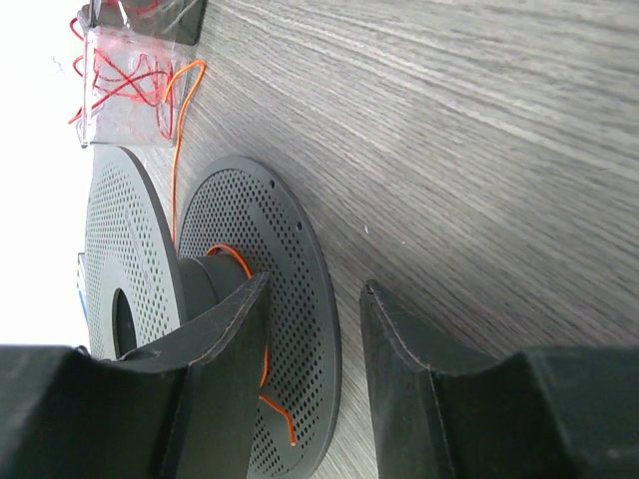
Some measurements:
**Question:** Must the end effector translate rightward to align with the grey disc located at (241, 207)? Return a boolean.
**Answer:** False

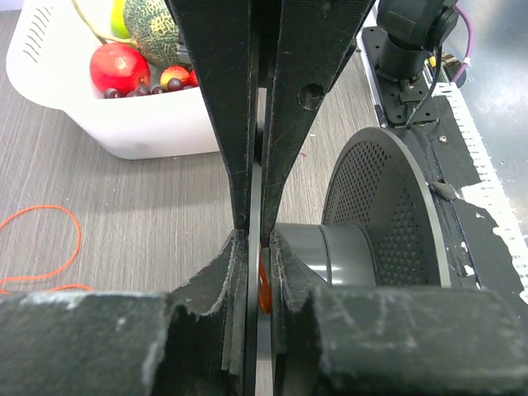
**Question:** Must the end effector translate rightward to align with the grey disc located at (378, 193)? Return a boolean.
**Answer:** True

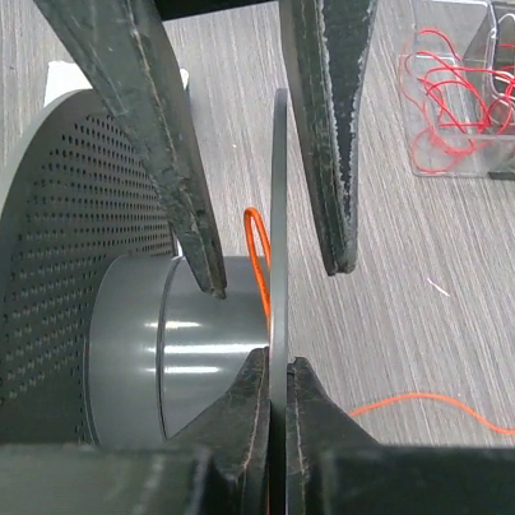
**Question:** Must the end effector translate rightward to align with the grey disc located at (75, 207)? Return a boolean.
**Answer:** False

